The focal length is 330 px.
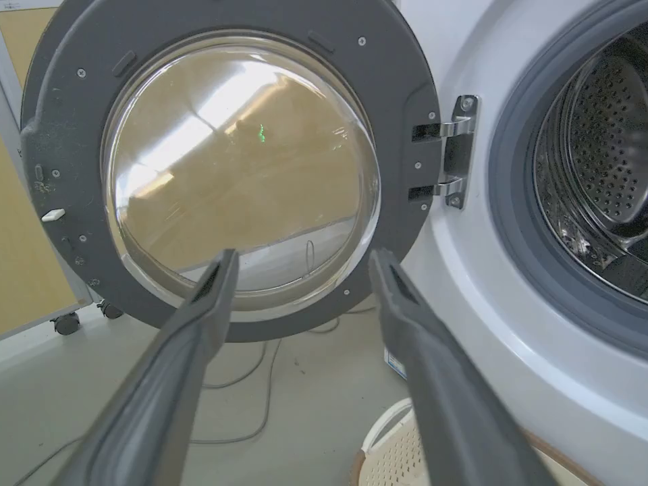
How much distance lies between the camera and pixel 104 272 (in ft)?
1.212

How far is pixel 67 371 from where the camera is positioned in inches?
28.60

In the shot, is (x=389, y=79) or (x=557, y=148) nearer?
(x=389, y=79)

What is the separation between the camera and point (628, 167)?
0.589m

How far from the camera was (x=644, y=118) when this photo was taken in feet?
1.801

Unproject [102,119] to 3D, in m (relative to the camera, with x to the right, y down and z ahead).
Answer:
(-0.213, -0.119, 0.300)

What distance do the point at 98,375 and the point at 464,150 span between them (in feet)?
2.822

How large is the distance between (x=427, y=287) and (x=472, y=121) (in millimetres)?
243

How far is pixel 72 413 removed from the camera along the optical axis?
628 millimetres

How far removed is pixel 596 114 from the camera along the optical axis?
0.606m

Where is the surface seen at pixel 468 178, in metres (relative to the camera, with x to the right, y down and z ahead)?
(0.177, -0.080, 0.421)

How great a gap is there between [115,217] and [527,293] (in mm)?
476

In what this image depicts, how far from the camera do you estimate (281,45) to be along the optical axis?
0.301 m

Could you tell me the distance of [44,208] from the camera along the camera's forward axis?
12.75 inches

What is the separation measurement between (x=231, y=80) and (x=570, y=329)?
443mm

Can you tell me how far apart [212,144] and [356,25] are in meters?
0.174

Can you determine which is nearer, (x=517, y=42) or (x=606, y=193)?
(x=517, y=42)

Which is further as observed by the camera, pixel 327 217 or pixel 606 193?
pixel 606 193

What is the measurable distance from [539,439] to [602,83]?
23.01 inches

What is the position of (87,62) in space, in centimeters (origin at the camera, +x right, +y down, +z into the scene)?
(-21.4, -16.4, 27.7)

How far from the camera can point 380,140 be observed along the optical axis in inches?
14.51

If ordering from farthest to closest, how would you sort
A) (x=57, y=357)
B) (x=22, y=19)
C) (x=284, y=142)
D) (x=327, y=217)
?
(x=57, y=357) → (x=22, y=19) → (x=327, y=217) → (x=284, y=142)

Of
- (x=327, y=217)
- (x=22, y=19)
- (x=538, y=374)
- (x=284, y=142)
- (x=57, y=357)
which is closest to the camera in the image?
(x=284, y=142)
